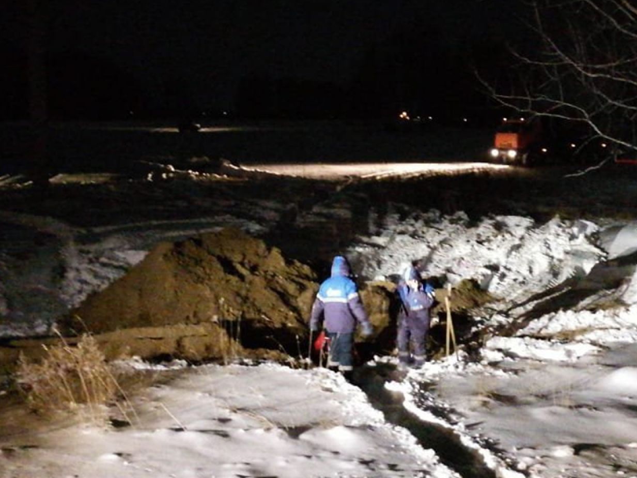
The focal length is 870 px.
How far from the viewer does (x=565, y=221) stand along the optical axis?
701 inches

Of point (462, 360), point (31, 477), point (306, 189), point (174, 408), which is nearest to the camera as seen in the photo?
point (31, 477)

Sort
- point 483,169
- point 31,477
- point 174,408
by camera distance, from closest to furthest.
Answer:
1. point 31,477
2. point 174,408
3. point 483,169

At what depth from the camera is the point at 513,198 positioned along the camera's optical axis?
23075 millimetres

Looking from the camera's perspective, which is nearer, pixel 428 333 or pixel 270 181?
pixel 428 333

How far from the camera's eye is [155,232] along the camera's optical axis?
16471mm

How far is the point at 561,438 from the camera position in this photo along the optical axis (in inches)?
253

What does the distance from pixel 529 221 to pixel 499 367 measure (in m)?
9.62

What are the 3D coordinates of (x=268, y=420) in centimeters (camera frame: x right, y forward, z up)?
(-41, 720, -150)

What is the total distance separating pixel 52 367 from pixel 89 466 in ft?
7.09

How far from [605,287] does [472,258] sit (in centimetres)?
306

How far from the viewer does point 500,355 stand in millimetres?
9164

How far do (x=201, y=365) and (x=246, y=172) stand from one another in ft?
65.8

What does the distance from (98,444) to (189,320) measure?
4.63m

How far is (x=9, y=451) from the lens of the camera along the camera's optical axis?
6441mm

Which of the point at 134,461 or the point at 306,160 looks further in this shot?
the point at 306,160

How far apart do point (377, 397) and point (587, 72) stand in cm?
650

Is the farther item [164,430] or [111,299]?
[111,299]

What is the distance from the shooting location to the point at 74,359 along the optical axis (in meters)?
8.05

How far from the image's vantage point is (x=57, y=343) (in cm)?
1020

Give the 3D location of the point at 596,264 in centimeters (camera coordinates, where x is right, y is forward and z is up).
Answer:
(481, 1466, -44)

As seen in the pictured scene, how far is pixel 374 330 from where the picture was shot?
38.4 ft

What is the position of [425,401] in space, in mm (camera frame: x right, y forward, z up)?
(969, 7754, -1469)
